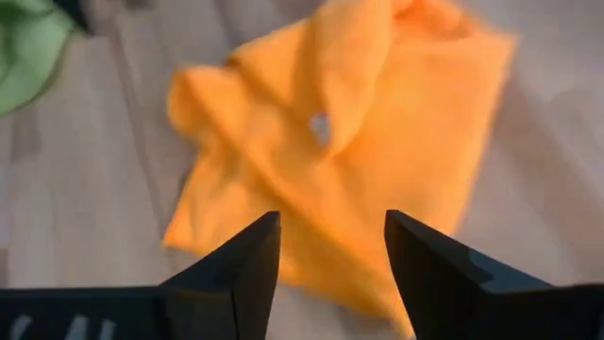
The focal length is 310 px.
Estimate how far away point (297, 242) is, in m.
0.196
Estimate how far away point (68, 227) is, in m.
0.231
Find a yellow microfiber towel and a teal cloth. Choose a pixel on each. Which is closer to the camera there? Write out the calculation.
Yellow microfiber towel: at (389, 66), depth ≈ 21.0 cm
Teal cloth: at (36, 26), depth ≈ 27.9 cm
Comparison: 21.0 < 27.9
Closer: yellow microfiber towel
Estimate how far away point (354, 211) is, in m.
0.194
